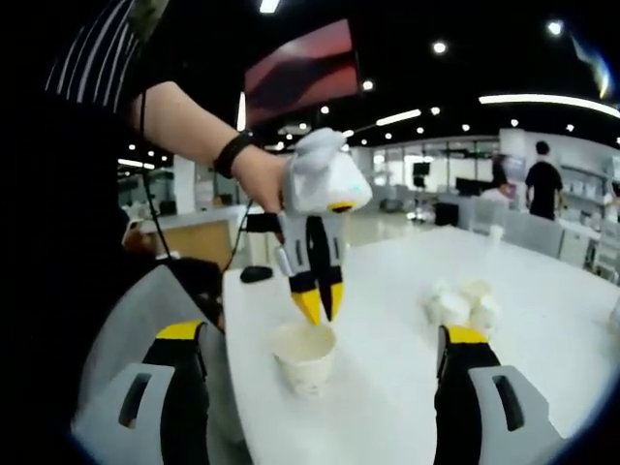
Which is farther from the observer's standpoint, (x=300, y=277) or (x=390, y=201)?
(x=390, y=201)

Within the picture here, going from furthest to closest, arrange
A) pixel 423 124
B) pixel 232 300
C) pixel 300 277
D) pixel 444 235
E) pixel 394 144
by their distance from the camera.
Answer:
pixel 394 144, pixel 423 124, pixel 444 235, pixel 232 300, pixel 300 277

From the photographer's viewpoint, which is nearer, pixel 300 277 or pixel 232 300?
pixel 300 277

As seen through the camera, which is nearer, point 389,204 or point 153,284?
point 153,284

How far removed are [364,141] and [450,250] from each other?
18.861 feet

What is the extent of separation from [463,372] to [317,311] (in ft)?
0.577

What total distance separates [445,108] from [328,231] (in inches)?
196.28

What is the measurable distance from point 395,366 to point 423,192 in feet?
16.748

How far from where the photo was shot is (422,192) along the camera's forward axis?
4.572 m

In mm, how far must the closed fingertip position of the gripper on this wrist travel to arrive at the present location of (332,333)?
106

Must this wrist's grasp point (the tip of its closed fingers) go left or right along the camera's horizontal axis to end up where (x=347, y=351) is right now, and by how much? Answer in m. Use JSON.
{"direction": "right", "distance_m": 0.032}

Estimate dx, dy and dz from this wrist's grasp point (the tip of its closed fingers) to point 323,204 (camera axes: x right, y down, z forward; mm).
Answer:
(-9, -83, 56)

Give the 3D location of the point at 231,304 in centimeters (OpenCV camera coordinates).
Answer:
(-21.1, 16.2, 43.1)

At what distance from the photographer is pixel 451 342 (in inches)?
2.95

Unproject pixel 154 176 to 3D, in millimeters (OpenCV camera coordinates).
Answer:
(-4733, -1677, 4241)

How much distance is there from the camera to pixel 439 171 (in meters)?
4.727

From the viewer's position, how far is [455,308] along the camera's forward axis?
25.3 cm

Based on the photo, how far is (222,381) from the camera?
0.758ft

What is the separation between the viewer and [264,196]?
0.684 ft

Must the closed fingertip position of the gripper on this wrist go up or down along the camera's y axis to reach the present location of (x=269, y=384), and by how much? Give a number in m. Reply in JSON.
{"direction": "down", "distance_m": 0.156}

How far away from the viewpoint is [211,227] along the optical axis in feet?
5.906

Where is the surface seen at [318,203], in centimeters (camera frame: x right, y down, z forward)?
(-0.2, -2.8, 18.3)

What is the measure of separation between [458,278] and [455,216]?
4017mm

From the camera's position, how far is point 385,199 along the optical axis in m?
5.094

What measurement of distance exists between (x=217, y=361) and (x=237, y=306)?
0.559ft

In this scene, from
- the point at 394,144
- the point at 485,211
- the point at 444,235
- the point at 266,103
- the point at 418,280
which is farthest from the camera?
the point at 394,144

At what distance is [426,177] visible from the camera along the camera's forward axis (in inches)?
170.87
